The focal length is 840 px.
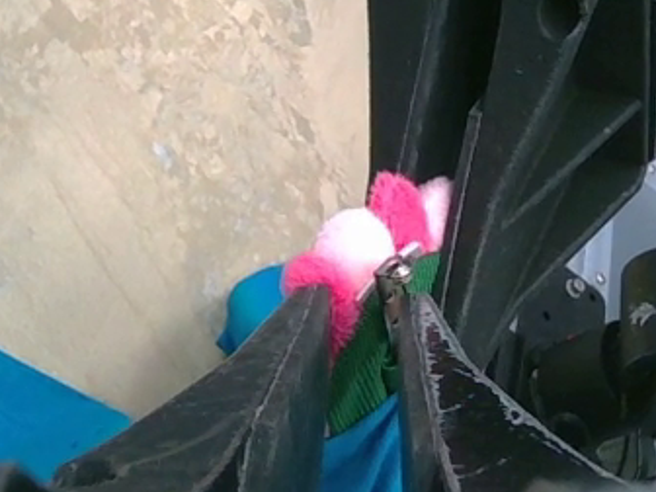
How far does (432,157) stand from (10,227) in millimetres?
253

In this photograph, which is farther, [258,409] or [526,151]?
[526,151]

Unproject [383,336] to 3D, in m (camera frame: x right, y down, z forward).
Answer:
(0.010, 0.016, 0.154)

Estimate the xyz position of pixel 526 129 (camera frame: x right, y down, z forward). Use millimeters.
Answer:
(38, -22, 157)

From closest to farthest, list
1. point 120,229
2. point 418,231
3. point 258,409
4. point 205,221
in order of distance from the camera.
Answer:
1. point 258,409
2. point 418,231
3. point 120,229
4. point 205,221

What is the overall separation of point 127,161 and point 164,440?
34.9 centimetres

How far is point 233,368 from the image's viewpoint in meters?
0.106

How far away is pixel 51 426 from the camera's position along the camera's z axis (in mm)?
349

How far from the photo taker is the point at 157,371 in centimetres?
38.5

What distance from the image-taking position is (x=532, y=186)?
17.2 cm

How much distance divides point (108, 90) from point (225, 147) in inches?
2.65

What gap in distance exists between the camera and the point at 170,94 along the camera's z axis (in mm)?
448

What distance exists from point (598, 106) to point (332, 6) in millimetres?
404

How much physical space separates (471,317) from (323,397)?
50mm

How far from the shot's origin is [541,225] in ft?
0.608

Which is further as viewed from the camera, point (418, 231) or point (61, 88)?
point (61, 88)

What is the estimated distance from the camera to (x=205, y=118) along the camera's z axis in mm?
456

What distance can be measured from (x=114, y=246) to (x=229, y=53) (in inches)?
5.79

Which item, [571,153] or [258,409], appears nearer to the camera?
[258,409]

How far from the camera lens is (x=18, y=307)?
36.0 cm

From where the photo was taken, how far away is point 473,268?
0.533 ft

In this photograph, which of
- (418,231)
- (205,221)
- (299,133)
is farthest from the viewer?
(299,133)

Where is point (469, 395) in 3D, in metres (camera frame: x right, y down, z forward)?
(0.016, 0.017, 0.095)
